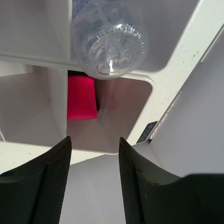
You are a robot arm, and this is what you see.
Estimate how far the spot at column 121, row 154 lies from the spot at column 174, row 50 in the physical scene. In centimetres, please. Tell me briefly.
6.2 cm or so.
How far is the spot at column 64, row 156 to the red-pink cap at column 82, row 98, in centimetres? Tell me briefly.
Straight line: 6.3 cm.
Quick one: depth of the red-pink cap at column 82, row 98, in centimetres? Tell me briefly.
It's 16.5 cm away.
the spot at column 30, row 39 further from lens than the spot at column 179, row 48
No
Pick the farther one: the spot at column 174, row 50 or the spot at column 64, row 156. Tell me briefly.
I'd go with the spot at column 64, row 156.
